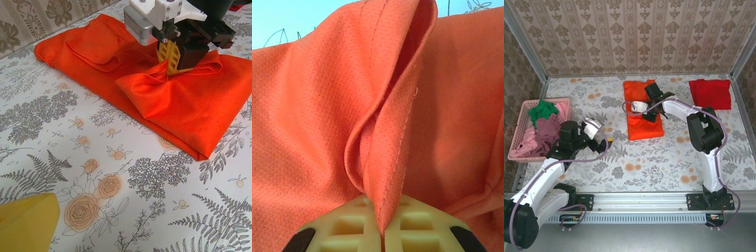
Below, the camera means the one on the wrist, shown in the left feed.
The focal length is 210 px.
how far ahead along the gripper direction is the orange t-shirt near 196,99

It's 19.4 cm.

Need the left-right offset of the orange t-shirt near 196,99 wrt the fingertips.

Just about 5.2 cm right.

